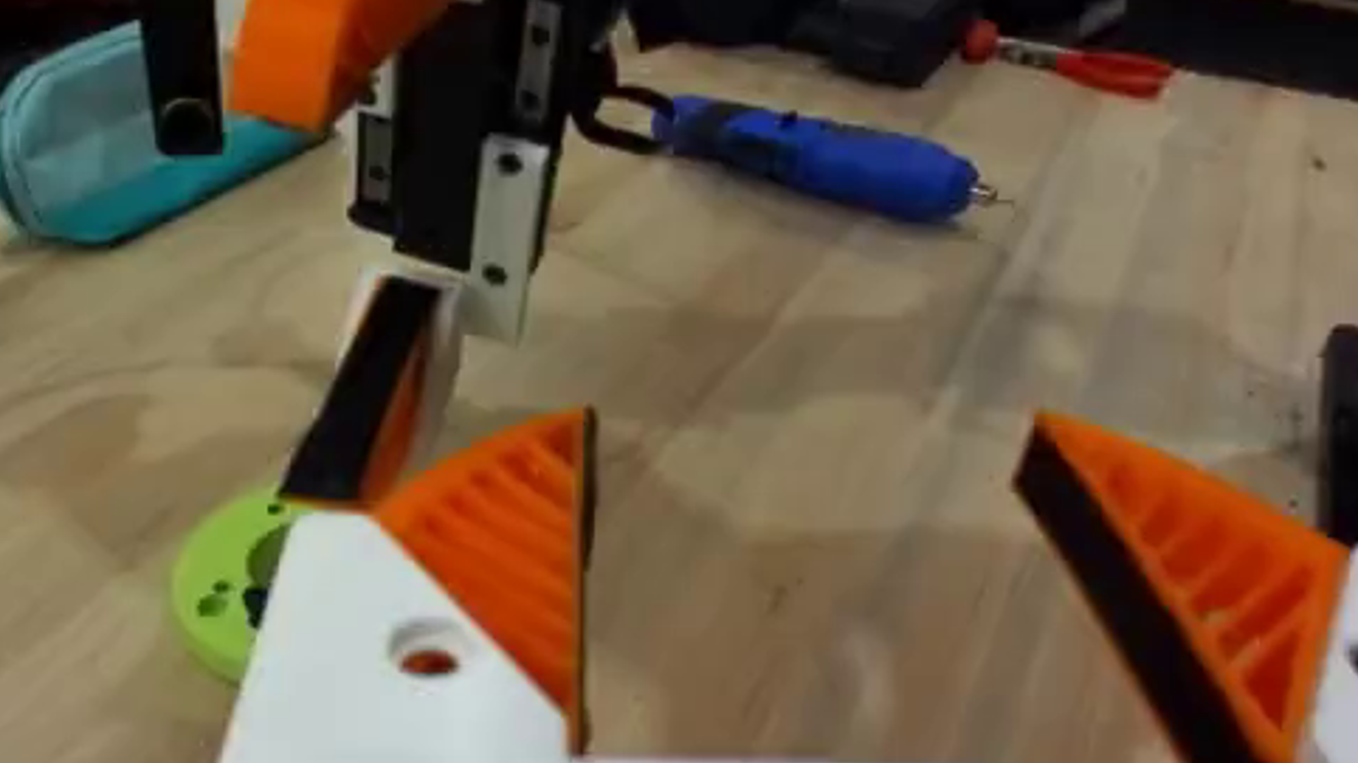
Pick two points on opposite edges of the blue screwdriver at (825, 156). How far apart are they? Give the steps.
True span ≈ 4.5 cm
Edges: (814, 195), (835, 122)
Span in the image = sqrt((835 - 814)^2 + (195 - 122)^2) = 76 px
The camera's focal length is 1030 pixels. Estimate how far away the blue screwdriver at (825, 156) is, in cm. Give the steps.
Depth = focal length * true span / span in the image = 1030 * 4.5 / 76 = 61.0 cm
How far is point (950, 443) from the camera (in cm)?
45.7
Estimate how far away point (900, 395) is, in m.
0.48
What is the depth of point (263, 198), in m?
0.64
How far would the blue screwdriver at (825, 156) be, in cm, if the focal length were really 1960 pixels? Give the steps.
Depth = focal length * true span / span in the image = 1960 * 4.5 / 76 = 116.1 cm
